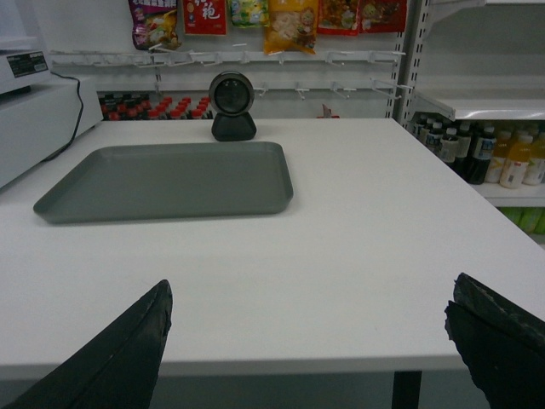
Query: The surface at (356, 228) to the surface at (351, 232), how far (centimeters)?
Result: 1.3 cm
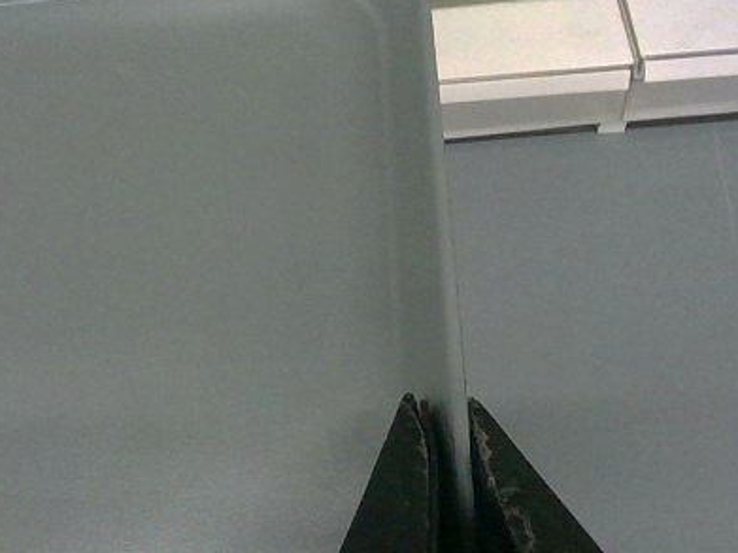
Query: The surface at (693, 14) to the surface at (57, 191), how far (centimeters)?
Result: 106.0 cm
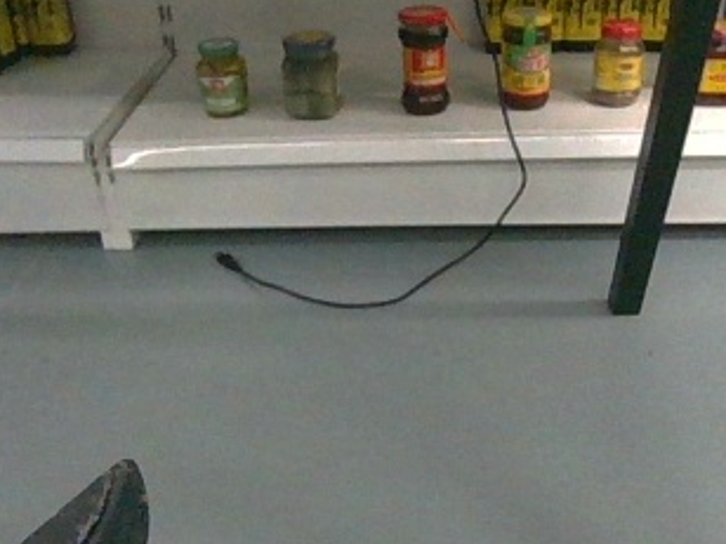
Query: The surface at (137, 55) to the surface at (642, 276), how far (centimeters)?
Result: 89.0 cm
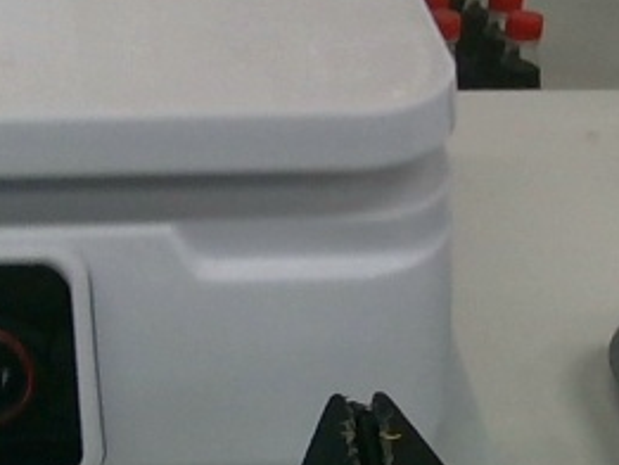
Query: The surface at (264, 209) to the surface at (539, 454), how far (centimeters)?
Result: 23.0 cm
